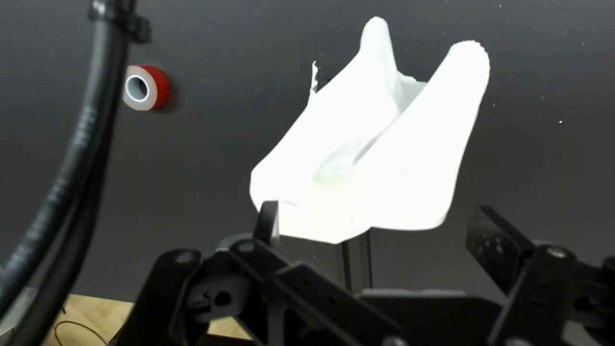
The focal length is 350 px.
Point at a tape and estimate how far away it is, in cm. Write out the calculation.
Position in the image: (146, 84)
Opposite edges: (146, 65), (146, 110)
Size in the image = 110 - 65 = 45 px
Physical size ≈ 5.2 cm
Distance = focal length * physical size / size in the image = 350 * 5.2 / 45 = 40.4 cm
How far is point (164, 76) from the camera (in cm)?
43.0
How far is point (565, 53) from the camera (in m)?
0.343
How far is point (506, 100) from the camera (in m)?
0.368
